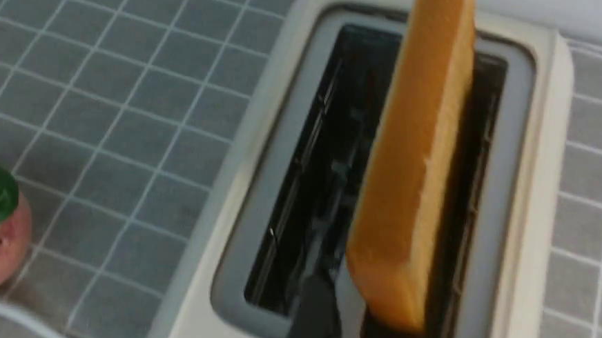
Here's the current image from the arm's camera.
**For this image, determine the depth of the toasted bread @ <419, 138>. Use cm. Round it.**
19

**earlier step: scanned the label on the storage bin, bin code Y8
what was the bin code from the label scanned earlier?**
bin code Y8

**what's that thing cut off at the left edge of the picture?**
it's a rounded pink object with a green top, but i can't tell exactly what it is.

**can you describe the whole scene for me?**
a cream-coloured toaster with a grey top sits on a grey tiled surface with pale grout lines. a slice of bread is sticking up out of the right-hand slot, while the left slot looks empty. at the left edge there's part of something pink and green.

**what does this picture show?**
it shows a close-up from above of a slice of bread sticking out of a toaster on a grey tiled surface.

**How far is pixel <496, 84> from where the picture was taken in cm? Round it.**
27

